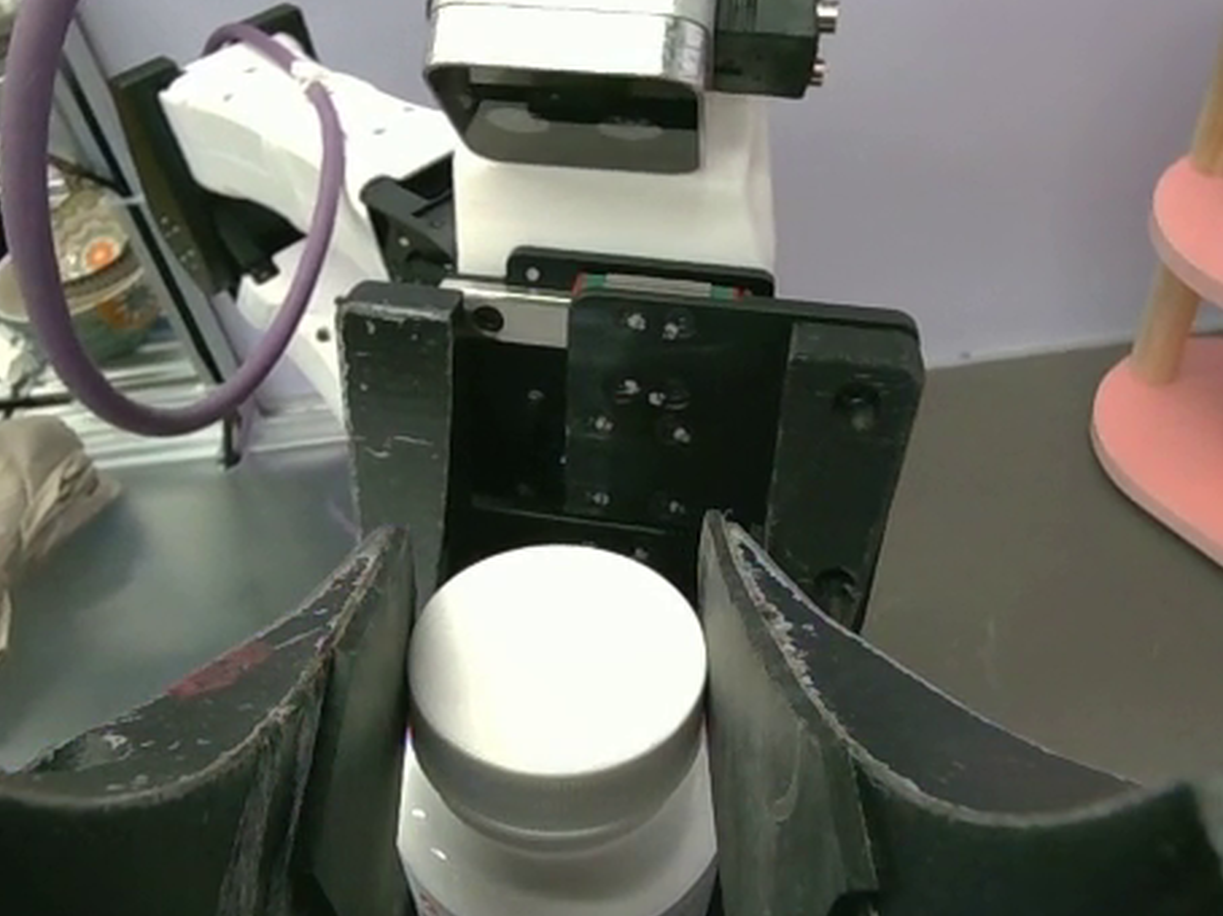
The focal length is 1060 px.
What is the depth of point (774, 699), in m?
0.089
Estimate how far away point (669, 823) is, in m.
0.139
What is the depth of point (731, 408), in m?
0.191
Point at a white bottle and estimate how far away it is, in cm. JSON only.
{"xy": [558, 844], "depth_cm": 12.9}
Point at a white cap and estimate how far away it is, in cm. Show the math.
Position in the image: (558, 656)
Edge pixels: (557, 548), (557, 833)
Size in pixels = 833 − 548 = 285 px
Real size ≈ 3.7 cm
Depth = focal length × real size ÷ size in pixels = 1060 × 3.7 ÷ 285 = 13.8 cm
